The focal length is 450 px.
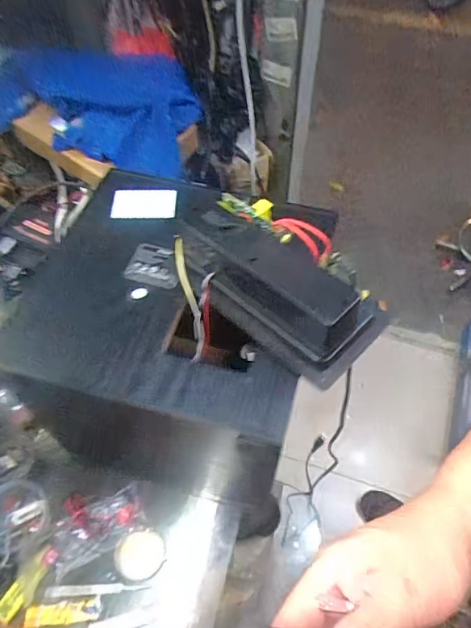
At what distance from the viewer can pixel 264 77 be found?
91.0 centimetres

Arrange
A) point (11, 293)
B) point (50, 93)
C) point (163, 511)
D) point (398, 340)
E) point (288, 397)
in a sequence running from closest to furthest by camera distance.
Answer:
1. point (288, 397)
2. point (163, 511)
3. point (11, 293)
4. point (50, 93)
5. point (398, 340)

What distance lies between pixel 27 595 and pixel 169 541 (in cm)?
15.7

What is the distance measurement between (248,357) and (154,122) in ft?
1.907

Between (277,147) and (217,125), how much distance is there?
148 mm

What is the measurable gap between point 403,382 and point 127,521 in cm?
134.6

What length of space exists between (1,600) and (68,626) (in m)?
0.082

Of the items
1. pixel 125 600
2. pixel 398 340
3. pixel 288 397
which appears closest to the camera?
pixel 288 397

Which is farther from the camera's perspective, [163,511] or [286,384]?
[163,511]

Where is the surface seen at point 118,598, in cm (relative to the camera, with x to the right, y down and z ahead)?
(-13.0, 31.9, 48.4)

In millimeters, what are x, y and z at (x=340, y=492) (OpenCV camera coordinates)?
(321, 544, 1325)

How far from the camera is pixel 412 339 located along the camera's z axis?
5.783 feet

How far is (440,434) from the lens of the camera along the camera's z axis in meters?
1.533

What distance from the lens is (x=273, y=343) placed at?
364 millimetres

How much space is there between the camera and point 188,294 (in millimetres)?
408

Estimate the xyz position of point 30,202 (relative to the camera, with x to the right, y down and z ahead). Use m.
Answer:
(-0.369, -0.198, 0.831)

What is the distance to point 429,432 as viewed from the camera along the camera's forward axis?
1.531 m

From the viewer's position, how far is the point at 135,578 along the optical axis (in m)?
0.498

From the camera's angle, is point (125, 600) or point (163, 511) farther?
point (163, 511)

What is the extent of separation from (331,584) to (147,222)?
1.195 ft

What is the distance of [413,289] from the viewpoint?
220.7cm

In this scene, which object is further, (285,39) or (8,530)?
(285,39)

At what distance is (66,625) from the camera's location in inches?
18.45
